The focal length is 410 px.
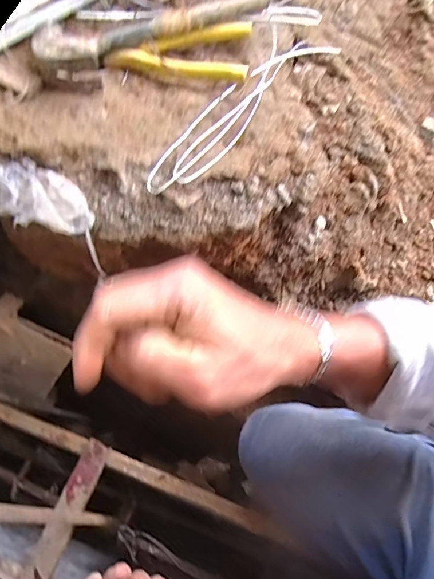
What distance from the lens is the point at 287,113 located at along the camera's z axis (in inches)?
15.75

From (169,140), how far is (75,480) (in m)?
0.428

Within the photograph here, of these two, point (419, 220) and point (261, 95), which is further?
point (419, 220)

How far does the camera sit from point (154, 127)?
1.282ft

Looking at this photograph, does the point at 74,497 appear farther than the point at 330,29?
No

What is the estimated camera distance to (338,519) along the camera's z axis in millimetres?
367

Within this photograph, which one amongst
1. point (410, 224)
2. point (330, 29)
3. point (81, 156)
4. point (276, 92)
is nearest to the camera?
point (81, 156)

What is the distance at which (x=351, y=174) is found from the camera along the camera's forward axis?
1.377 ft

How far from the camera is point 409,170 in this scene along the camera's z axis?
1.614ft

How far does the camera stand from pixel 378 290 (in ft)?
1.521

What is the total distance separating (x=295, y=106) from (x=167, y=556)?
2.204 feet

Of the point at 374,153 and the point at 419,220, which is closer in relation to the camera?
the point at 374,153

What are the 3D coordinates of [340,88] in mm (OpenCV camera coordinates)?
(156, -254, 524)

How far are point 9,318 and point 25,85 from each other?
326 mm

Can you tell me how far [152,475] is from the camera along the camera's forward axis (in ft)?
1.729

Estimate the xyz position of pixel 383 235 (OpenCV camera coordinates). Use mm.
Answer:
(187, -61, 464)

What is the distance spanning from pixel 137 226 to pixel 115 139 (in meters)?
0.091

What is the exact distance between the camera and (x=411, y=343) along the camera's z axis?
0.265m

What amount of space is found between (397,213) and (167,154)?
0.881 ft

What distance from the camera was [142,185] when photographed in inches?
14.13

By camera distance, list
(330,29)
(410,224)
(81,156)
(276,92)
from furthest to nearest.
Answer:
(330,29) > (410,224) > (276,92) > (81,156)

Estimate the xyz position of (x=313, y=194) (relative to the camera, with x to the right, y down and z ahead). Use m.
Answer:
(0.088, -0.087, 0.379)

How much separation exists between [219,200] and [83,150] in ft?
0.447
